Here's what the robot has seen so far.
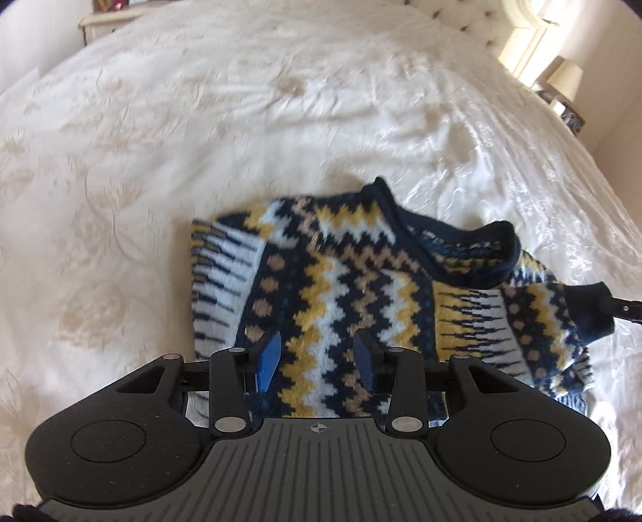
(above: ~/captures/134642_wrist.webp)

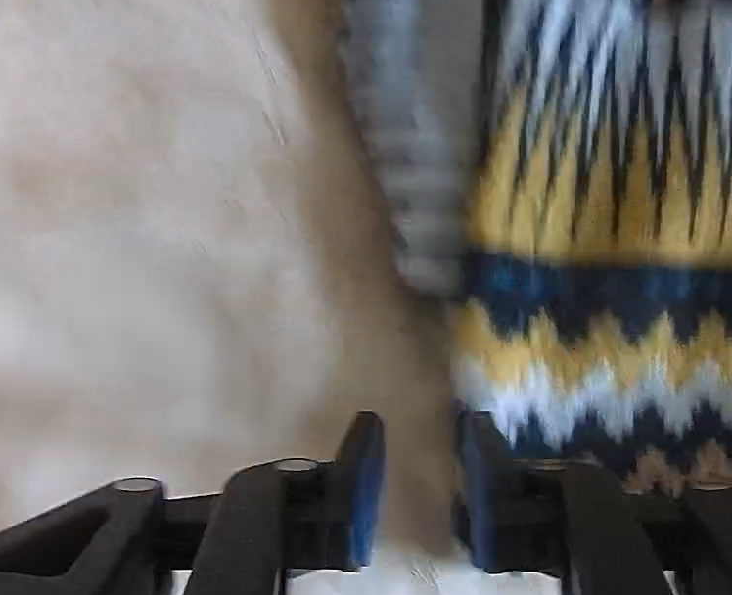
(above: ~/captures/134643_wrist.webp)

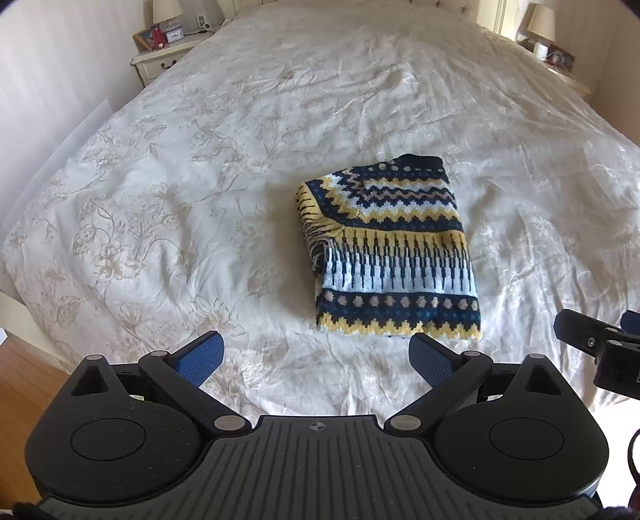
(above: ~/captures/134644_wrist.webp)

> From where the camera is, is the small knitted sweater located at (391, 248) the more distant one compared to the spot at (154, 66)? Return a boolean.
false
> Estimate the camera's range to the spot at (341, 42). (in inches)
31.6 inches
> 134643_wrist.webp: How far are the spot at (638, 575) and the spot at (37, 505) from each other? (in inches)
6.1 inches
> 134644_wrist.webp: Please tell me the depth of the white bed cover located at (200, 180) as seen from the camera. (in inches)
16.8 inches
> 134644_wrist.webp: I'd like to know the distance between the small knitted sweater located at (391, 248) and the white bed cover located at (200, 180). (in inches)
12.0 inches
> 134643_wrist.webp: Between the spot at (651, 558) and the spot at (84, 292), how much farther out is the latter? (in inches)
4.5 inches
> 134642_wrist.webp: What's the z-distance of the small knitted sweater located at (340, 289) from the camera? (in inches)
8.2 inches
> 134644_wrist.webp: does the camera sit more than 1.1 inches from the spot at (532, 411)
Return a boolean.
true
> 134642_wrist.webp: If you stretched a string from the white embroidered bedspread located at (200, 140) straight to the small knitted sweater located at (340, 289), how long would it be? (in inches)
7.7 inches
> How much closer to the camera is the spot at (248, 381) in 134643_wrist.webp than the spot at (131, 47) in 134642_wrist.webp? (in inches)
7.0 inches
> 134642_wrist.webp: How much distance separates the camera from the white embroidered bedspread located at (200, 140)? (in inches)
10.1 inches
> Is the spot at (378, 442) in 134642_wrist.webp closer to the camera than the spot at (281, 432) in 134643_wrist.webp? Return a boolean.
true
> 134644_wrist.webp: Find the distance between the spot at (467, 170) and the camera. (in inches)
17.9 inches
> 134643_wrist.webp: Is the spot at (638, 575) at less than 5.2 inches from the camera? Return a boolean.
true
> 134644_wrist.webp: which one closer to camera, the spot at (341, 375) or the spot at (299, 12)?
the spot at (341, 375)
